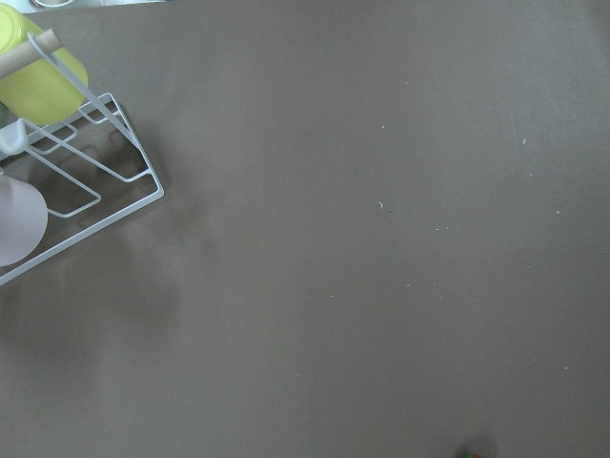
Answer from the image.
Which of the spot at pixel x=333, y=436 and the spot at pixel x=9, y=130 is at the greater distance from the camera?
The spot at pixel x=333, y=436

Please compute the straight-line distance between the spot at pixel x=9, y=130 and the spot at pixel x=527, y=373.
0.473 metres

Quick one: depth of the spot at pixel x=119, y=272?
0.451 metres

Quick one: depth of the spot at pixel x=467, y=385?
0.411 metres

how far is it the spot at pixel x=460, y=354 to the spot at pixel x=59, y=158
0.461 metres

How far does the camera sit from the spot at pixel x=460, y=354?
0.418 metres

